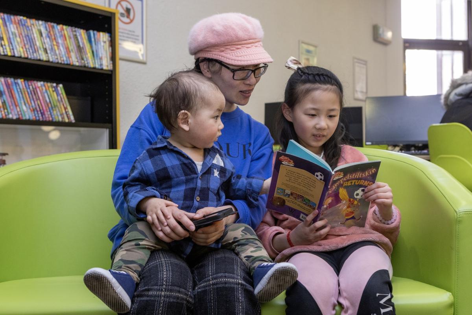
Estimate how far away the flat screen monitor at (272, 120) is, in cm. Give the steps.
Edges: (276, 102), (274, 144)
Actual size ≈ 34.2 cm
Size in the image = √((276 − 274)² + (144 − 102)²) = 42 px
Focal length ≈ 470 px
Depth = focal length × actual size ÷ size in the image = 470 × 34.2 ÷ 42 = 382.7 cm
